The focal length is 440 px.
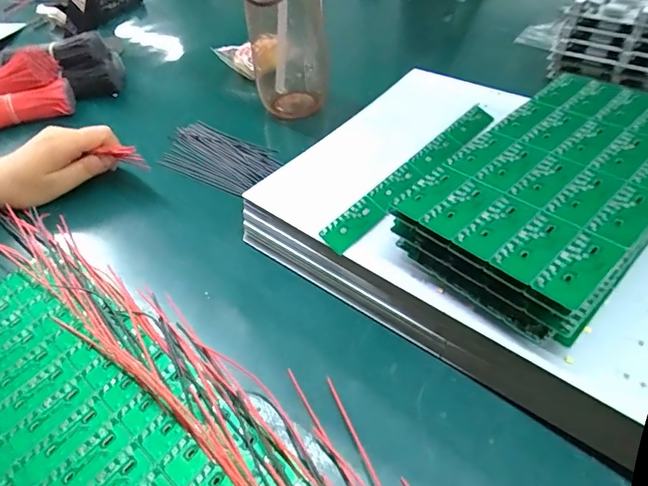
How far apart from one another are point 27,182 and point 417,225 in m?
0.33

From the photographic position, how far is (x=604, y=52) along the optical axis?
0.42 meters

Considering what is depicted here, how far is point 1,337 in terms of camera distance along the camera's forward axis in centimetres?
28.2

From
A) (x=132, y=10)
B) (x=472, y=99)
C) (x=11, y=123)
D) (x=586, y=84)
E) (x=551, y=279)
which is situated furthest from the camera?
(x=132, y=10)

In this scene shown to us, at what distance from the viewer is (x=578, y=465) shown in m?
0.23

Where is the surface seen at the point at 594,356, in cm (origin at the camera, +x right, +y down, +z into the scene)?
(12.7, 5.3, 22.6)

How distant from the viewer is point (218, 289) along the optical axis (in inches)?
12.19

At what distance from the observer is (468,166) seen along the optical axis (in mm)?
268

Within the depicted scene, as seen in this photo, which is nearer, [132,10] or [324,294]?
[324,294]

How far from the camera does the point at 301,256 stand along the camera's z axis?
30.5 cm

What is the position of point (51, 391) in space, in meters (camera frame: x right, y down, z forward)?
(-0.163, 0.089, 0.253)

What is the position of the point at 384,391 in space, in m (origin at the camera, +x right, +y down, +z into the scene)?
(0.032, 0.082, 0.252)

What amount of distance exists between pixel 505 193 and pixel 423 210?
0.05m

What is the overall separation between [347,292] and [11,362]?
21.9cm

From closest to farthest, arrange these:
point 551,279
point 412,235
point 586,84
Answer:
point 551,279, point 412,235, point 586,84

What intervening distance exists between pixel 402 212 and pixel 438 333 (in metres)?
0.07

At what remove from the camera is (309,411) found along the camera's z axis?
243 millimetres

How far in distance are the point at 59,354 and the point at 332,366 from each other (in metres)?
0.17

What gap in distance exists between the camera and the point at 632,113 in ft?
0.96

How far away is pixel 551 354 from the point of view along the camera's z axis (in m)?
0.22

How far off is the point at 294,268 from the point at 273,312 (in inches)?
1.42

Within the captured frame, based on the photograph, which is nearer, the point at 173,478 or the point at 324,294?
the point at 173,478
